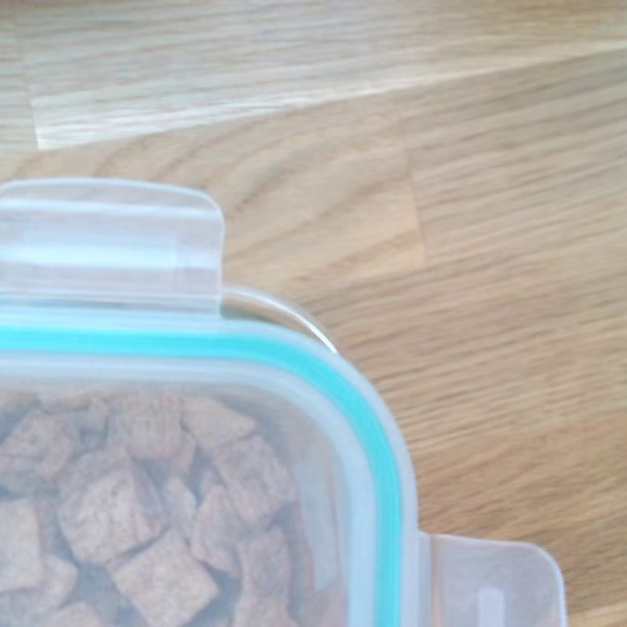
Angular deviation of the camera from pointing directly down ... 7 degrees
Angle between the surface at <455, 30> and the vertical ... 90 degrees
